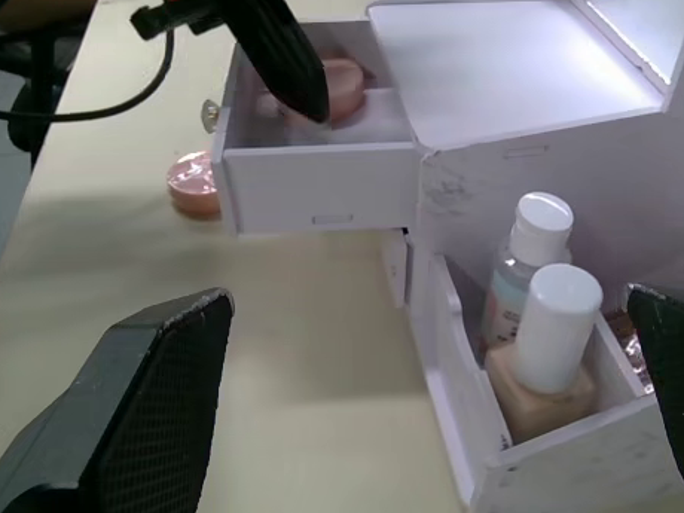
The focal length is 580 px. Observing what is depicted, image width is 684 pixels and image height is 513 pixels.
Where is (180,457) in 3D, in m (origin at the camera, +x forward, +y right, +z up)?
(0.077, -0.021, -0.026)

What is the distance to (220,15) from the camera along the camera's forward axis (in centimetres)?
29.5

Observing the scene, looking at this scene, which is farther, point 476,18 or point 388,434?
point 476,18

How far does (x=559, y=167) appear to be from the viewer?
256 mm

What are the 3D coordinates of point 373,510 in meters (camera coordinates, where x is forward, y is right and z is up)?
(0.244, 0.013, -0.106)

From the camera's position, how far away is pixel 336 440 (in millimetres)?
269

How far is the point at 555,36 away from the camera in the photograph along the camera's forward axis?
31.2cm

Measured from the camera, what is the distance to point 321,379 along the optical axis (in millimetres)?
293

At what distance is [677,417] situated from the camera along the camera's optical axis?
8.4 cm

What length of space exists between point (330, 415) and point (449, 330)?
7.1 centimetres

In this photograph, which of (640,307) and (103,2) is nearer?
(640,307)

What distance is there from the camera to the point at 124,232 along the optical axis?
38.7cm

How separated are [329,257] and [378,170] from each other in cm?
10.3

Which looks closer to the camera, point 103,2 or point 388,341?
point 388,341

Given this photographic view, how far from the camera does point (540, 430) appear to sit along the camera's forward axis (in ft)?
0.683

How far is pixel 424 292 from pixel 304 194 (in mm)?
80

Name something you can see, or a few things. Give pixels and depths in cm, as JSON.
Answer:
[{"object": "bottles", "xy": [543, 333], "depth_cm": 19.4}, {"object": "side bin", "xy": [492, 409], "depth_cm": 21.3}]

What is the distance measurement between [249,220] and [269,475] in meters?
0.116
